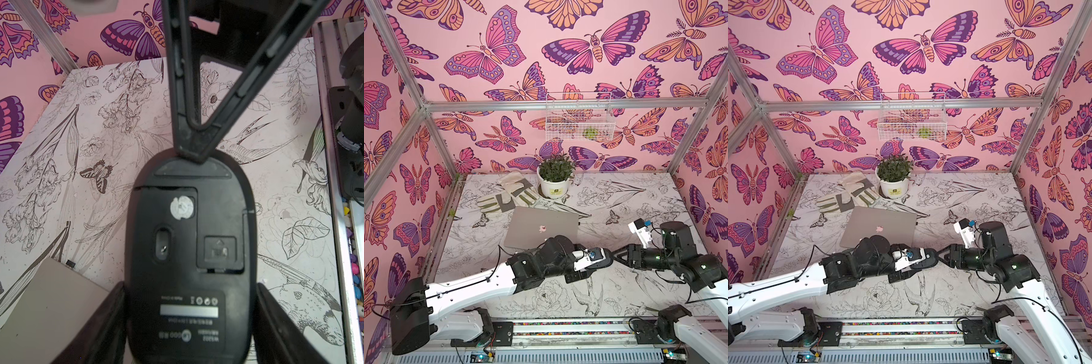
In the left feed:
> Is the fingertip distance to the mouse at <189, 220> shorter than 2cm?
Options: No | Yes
No
